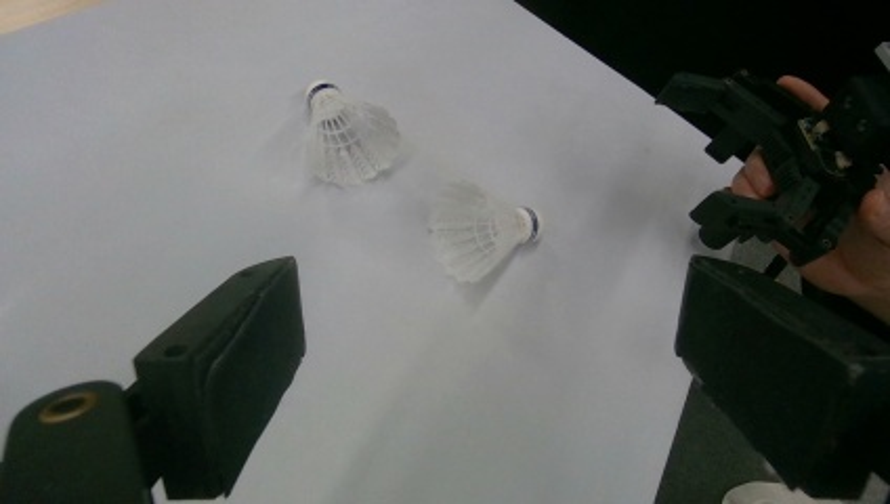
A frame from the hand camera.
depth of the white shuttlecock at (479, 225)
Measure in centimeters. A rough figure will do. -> 33 cm
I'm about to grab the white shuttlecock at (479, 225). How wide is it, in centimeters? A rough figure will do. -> 6 cm
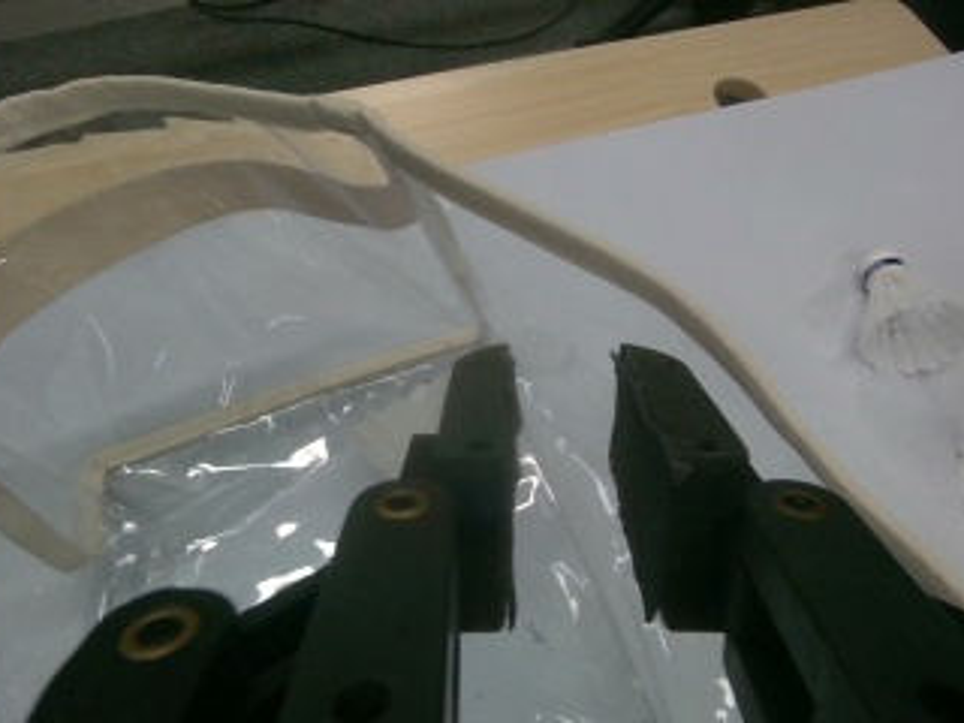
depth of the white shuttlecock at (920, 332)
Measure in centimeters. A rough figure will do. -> 41 cm
